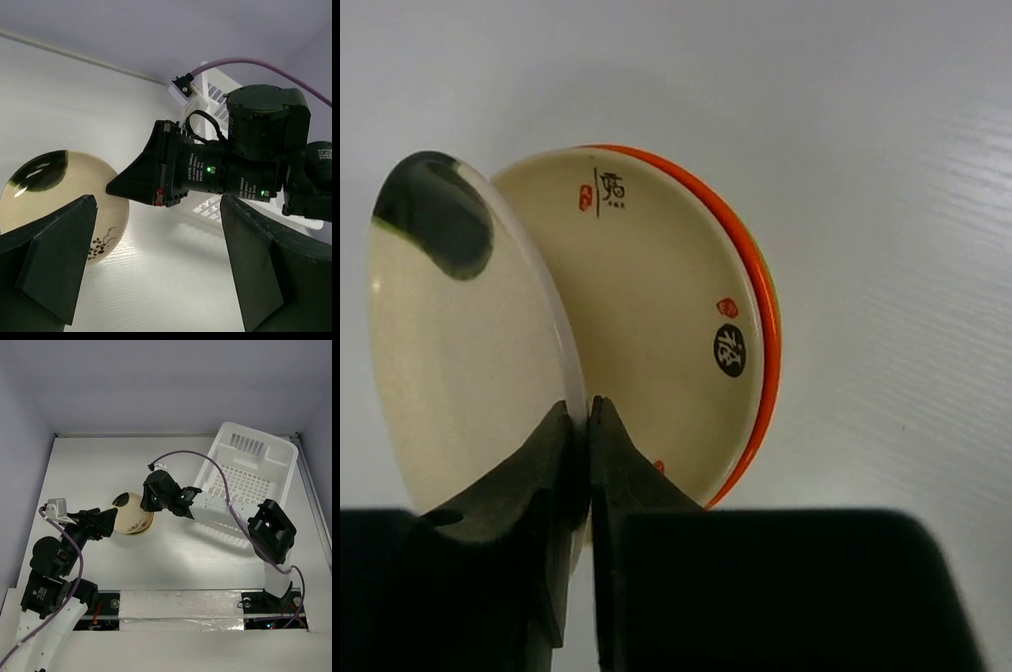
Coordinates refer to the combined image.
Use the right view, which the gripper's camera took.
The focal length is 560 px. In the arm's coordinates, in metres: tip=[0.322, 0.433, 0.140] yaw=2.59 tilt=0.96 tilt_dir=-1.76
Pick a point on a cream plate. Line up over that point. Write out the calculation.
Cream plate: pixel (469, 351)
Going straight down, the gripper lands at: (668, 390)
Gap right in the image ≈ -0.061 m
Gap up in the image ≈ 0.017 m
Image right, in the arm's axes = (cos(yaw), sin(yaw)) = (cos(2.59), sin(2.59)) = (-0.852, 0.524)
Image up, in the arm's axes = (-sin(yaw), cos(yaw)) = (-0.524, -0.852)
Move = gap right * image right + gap up * image up = -0.061 * (-0.852, 0.524) + 0.017 * (-0.524, -0.852) = (0.043, -0.046) m
Target = tip + move = (0.322, 0.433) + (0.043, -0.046) = (0.365, 0.387) m
Distance to move = sqrt(0.043^2 + (-0.046)^2) = 0.063 m
Lined up before moving (within 0.02 m)? 0.063 >= 0.02, so no
